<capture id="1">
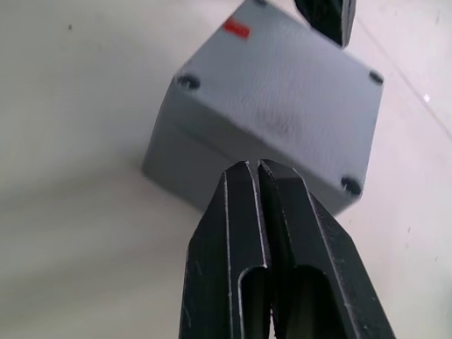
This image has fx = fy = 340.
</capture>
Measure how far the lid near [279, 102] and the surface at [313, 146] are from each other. 20 mm
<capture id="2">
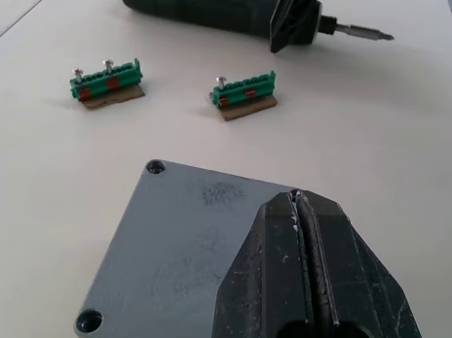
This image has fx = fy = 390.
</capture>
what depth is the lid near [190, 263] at 132 mm
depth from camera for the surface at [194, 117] 266 mm
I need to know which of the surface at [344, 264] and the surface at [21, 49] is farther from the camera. the surface at [21, 49]
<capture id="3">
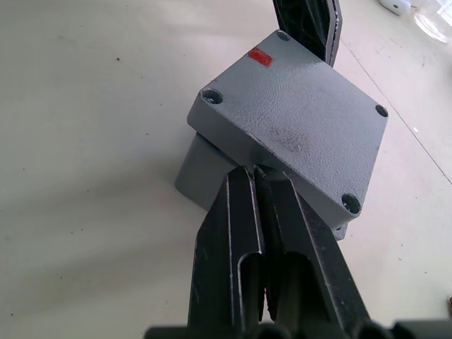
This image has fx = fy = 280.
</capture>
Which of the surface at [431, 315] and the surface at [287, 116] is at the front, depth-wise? the surface at [287, 116]
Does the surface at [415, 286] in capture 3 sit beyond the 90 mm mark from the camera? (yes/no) yes
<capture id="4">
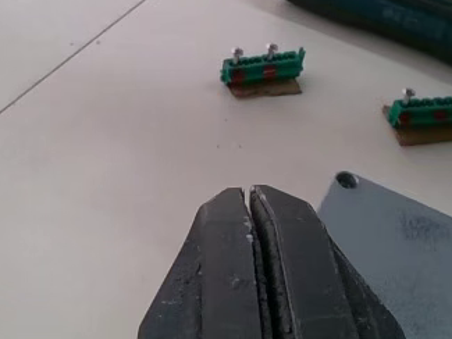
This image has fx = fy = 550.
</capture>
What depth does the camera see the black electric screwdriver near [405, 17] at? 319 mm
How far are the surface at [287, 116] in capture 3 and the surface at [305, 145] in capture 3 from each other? 14 mm
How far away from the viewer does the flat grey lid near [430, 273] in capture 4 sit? 169 mm
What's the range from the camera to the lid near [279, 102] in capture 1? 122 mm
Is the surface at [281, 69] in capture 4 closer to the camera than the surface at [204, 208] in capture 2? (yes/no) no
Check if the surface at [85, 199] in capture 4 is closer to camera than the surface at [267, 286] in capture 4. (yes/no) no
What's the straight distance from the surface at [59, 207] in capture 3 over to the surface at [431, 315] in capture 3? 201 mm
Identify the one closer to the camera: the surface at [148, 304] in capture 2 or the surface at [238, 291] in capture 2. the surface at [238, 291] in capture 2
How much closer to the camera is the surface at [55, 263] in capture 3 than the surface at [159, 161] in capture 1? 27 mm
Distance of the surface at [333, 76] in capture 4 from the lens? 326 mm
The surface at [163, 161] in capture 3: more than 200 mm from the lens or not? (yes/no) no
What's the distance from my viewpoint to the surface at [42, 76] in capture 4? 298 mm
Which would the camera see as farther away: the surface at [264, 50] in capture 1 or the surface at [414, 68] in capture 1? the surface at [414, 68] in capture 1
